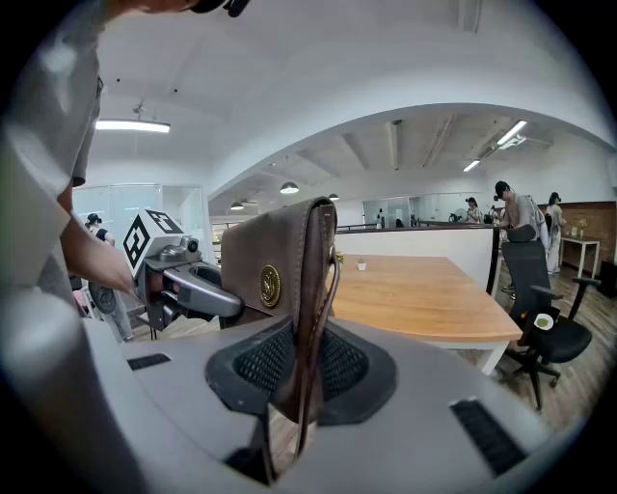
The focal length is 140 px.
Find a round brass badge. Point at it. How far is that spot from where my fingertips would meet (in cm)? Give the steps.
Where the fingertips would meet: pixel (300, 312), depth: about 10.7 cm
Round brass badge: pixel (270, 285), depth: about 11.0 cm
Forward = object depth - fingertip depth = 11.0 - 10.7 = 0.3 cm
Right of the fingertips: about -2.4 cm
Down from the fingertips: about -2.1 cm
Straight-line distance = sqrt(forward^2 + right^2 + down^2) = sqrt(0.3^2 + (-2.4)^2 + (-2.1)^2) = 3.2 cm
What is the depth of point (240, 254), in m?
0.139
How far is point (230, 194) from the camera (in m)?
5.443
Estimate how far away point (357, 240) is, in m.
1.420
